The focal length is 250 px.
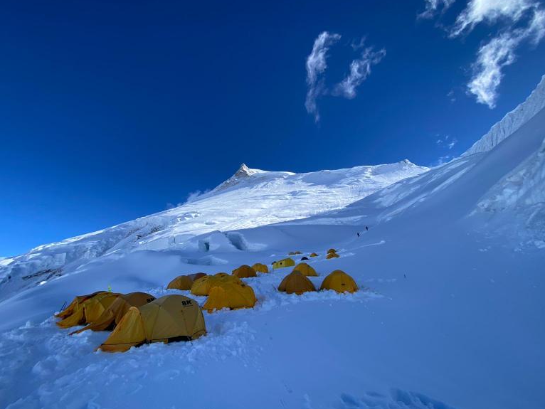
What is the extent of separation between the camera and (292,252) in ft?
101

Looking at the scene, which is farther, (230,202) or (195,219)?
(230,202)

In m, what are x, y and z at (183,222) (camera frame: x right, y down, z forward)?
(-19.24, 3.95, 53.80)

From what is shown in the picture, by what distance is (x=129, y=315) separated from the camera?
6783mm

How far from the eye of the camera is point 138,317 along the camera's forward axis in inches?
264

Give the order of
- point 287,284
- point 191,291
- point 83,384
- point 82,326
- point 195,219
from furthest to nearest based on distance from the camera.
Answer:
point 195,219
point 191,291
point 287,284
point 82,326
point 83,384

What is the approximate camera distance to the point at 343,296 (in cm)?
1040

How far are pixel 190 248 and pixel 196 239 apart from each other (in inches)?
94.9

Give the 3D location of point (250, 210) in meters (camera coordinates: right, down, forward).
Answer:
(-5.67, 1.54, 62.49)

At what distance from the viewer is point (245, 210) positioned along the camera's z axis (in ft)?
205

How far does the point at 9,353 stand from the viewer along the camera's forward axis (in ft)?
21.6

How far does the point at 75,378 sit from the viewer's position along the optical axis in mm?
5031

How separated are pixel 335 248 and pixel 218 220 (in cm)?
3157

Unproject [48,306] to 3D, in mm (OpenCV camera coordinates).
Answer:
(-12981, 5965, 14361)

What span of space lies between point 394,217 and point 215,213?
43.3 metres

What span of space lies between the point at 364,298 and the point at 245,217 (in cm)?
4734

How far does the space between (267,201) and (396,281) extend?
61.2m

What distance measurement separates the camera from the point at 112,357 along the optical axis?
600 centimetres

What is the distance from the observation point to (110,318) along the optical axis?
849 cm

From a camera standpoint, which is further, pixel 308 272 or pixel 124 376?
pixel 308 272

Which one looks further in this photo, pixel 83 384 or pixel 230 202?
pixel 230 202

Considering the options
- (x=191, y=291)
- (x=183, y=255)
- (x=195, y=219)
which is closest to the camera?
(x=191, y=291)

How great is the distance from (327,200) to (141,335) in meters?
66.6
